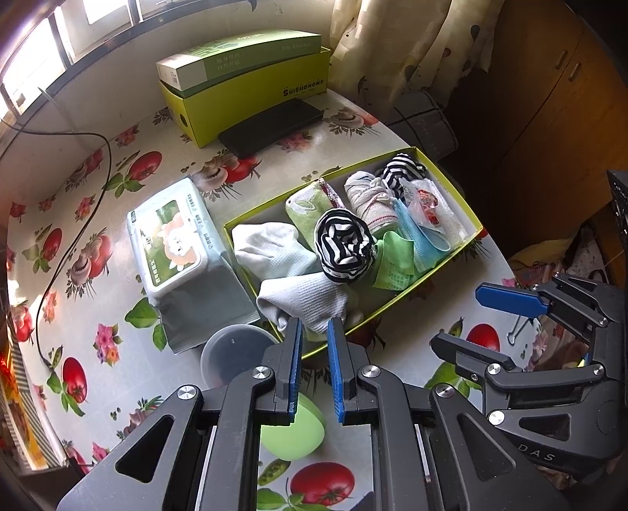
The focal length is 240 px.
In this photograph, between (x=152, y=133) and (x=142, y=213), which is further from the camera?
(x=152, y=133)

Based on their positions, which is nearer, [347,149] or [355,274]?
[355,274]

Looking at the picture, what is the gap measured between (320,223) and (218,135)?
0.248 metres

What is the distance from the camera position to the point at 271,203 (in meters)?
0.250

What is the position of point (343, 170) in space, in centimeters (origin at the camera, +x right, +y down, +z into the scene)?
(3.7, -11.1, 27.1)

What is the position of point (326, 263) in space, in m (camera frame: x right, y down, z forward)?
(0.012, 0.000, 0.200)

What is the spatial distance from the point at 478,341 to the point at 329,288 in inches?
8.37

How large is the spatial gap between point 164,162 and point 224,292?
0.267m

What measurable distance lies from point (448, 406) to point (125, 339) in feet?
1.025

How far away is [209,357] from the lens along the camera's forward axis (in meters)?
0.167

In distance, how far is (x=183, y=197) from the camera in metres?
0.212

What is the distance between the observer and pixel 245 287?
21.3cm

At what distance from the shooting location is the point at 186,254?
0.186 meters

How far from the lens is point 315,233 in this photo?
22.6 cm

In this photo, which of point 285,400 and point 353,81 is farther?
point 353,81

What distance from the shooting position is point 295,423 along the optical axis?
153 millimetres

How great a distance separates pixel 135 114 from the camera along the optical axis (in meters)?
0.315
